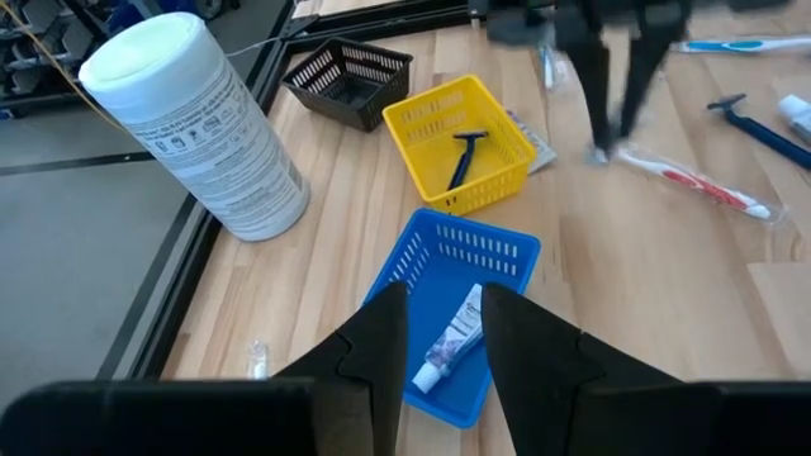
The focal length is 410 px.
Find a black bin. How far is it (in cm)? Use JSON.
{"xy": [347, 81], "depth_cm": 60.7}
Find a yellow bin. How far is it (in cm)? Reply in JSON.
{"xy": [458, 108], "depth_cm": 47.7}
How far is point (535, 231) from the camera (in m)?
0.395
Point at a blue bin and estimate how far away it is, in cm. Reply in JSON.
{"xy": [454, 252], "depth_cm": 38.6}
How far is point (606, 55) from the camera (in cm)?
29.1
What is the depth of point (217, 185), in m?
0.389
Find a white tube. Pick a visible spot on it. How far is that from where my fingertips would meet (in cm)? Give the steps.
Where the fingertips would meet: at (446, 303), depth ~ 11.0 cm
White tube: at (159, 75), depth ~ 30.8 cm
Forward = object depth - fingertip depth = 30.8 - 11.0 = 19.8 cm
Right of the fingertips ~ -19.9 cm
Down from the fingertips ~ -13.8 cm
Total distance = sqrt(forward**2 + right**2 + down**2) = sqrt(19.8**2 + (-19.9)**2 + (-13.8)**2) = 31.3 cm
